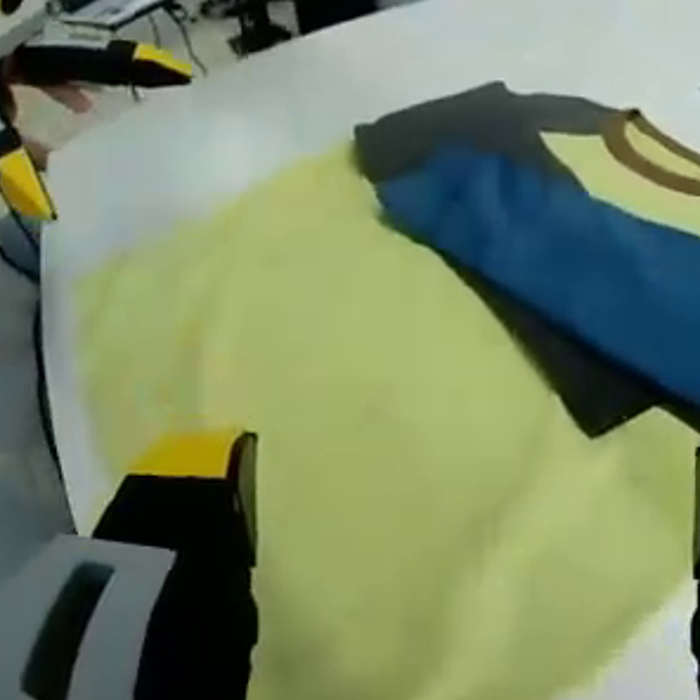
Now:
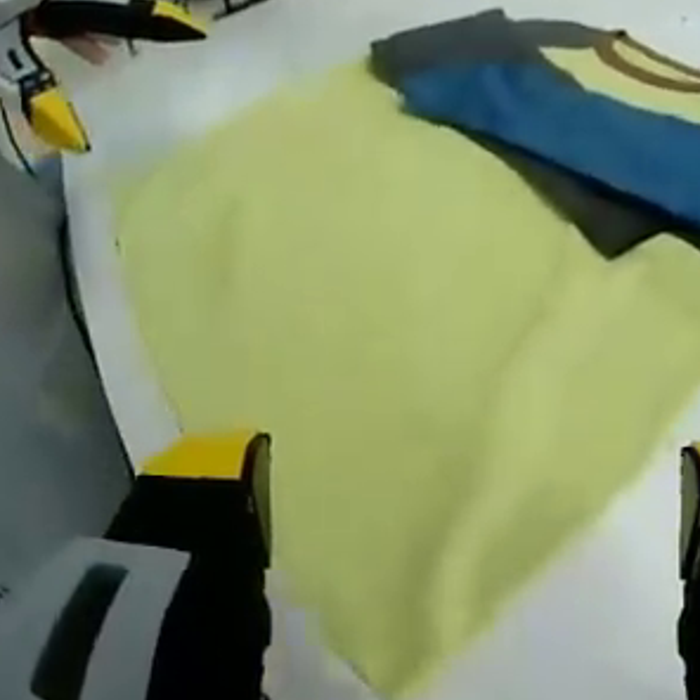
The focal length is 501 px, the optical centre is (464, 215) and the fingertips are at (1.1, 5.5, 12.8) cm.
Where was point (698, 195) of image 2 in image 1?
out of view
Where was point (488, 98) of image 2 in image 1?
[477, 212]
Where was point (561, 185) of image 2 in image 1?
[547, 339]
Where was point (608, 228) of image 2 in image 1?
[595, 398]
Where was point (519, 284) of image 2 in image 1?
[487, 468]
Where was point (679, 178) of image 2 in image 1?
[682, 330]
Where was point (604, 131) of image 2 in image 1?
[603, 258]
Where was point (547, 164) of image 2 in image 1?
[533, 312]
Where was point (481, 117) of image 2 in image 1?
[466, 240]
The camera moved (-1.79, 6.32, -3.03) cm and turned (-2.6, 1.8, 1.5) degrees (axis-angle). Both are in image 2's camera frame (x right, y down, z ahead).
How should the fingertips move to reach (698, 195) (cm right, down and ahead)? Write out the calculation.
Match in image 1: out of view, so can't triangulate
Depth by eye: about 23.9 cm
Right of the camera: about 12.1 cm
Down from the camera: about -1.0 cm
From the fingertips = (right, down, depth) - fingertips = (12.1, -1.0, 23.9) - (1.1, 5.5, 12.8) = (11.0, -6.5, 11.1) cm
Between the fingers? no
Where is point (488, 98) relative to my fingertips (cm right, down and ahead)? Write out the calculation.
Match in image 1: (477, 212)
Lens distortion: small
Corrected for the turn = (477, 212) rotated by (2.6, -1.8, -1.5) degrees = (461, 189)
Parallax in y = 189 - 98 = 91 px
Pixels from centre = 189 - 215 = -26 px
Depth = (focal length * move down - pixels from centre * move ahead) / parallax = (501 * 6.32 - (-26) * (-3.03)) / 91 = (3166.32 - 78.78) / 91 = 3087.54 / 91 = 33.9 cm
Right of the camera: about 1.6 cm
Down from the camera: about -8.1 cm
From the fingertips = (right, down, depth) - fingertips = (1.6, -8.1, 33.9) - (1.1, 5.5, 12.8) = (0.5, -13.6, 21.1) cm
Between the fingers? no
